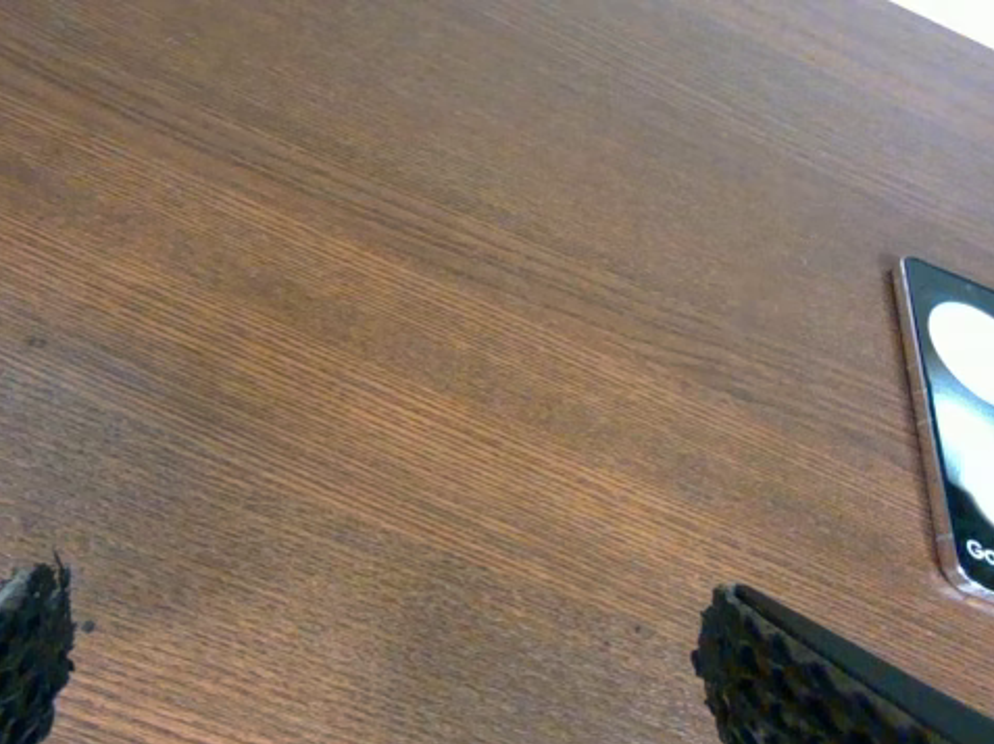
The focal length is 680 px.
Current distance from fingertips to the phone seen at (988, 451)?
29.8 centimeters
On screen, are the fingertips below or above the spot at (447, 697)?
above
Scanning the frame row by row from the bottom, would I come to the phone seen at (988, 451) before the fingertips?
no
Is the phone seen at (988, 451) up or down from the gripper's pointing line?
down
